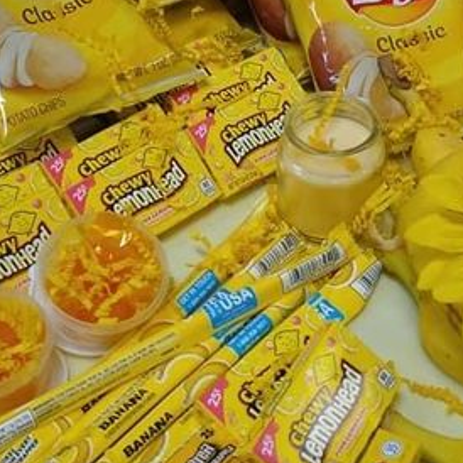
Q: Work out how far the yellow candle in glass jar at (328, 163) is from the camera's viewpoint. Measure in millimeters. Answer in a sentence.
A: The camera sees the yellow candle in glass jar at (328, 163) at a depth of 860 millimeters.
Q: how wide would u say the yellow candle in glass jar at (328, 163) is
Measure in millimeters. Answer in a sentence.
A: A gripper closing on the yellow candle in glass jar at (328, 163) needs an opening of about 55 millimeters.
